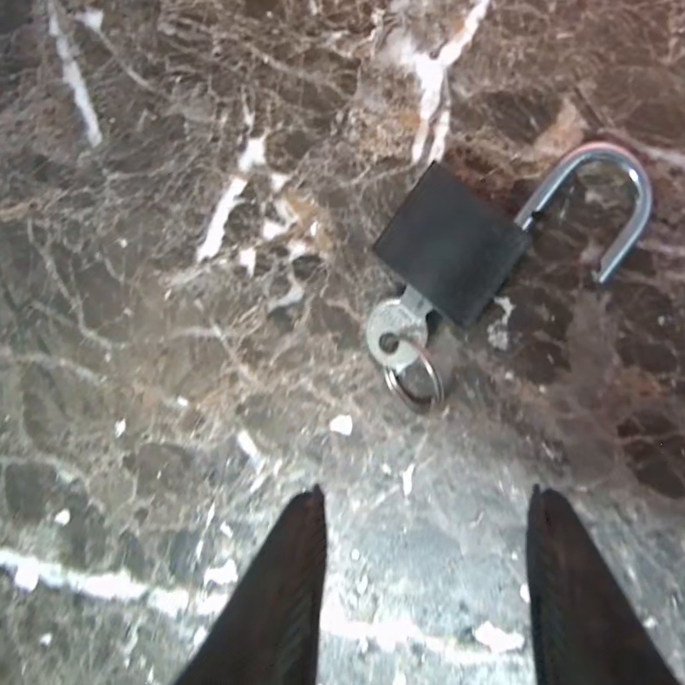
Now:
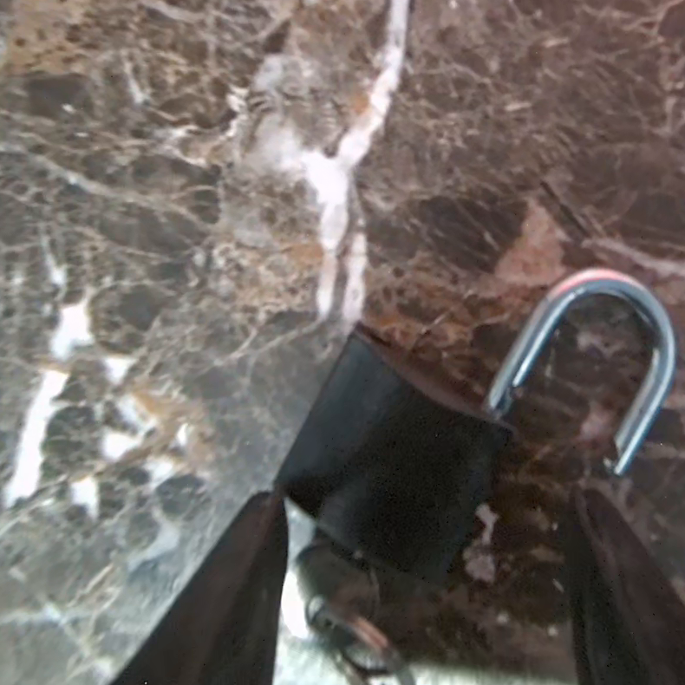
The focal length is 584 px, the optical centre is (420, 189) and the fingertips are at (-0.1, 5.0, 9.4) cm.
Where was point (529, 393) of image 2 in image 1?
[547, 227]
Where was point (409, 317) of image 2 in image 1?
[472, 169]
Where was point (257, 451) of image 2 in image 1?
[360, 244]
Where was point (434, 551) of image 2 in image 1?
[468, 307]
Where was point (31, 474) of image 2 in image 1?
[215, 242]
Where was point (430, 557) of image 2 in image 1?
[465, 309]
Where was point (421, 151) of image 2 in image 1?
[495, 60]
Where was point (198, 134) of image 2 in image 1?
[349, 37]
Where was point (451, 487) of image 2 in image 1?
[482, 262]
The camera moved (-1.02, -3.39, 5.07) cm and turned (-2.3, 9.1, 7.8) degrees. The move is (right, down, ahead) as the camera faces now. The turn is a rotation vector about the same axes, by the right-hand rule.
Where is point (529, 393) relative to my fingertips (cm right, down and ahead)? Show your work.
Same point in image 1: (547, 227)
Lens distortion: small
Without the rotation = (547, 227) rotated by (2.3, -9.1, -7.8) degrees = (455, 192)
Shift in y = 192 − 393 = -201 px
Pixels from centre = 192 − 189 = 3 px
Depth = (focal length × move down − pixels from centre × move ahead) / shift = (584 × (-3.39) − 3 × 5.07) / (-201) = (-1979.76 − 15.21) / (-201) = -1994.97 / (-201) = 9.9 cm
Right of the camera ≈ 1.9 cm
Down from the camera ≈ 3.2 cm
From the fingertips = (right, down, depth) − fingertips = (1.9, 3.2, 9.9) − (-0.1, 5.0, 9.4) = (2.0, -1.8, 0.5) cm
Between the fingers? maybe
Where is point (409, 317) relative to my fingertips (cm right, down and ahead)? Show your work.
Same point in image 1: (472, 169)
Lens distortion: small
Without the rotation = (472, 169) rotated by (2.3, -9.1, -7.8) degrees = (375, 145)
Shift in y = 145 − 317 = -172 px
Pixels from centre = 145 − 189 = -44 px
Depth = (focal length × move down − pixels from centre × move ahead) / shift = (584 × (-3.39) − (-44) × 5.07) / (-172) = (-1979.76 − (-223.08)) / (-172) = -1756.68 / (-172) = 10.2 cm
Right of the camera = (x − centre x) × depth / focal length = (409 − 420) × 10.2 / 584 = -0.2 cm
Down from the camera = (y − centre y) × depth / focal length = (317 − 189) × 10.2 / 584 = 2.2 cm
From the fingertips = (right, down, depth) − fingertips = (-0.2, 2.2, 10.2) − (-0.1, 5.0, 9.4) = (-0.1, -2.8, 0.8) cm
Between the fingers? no
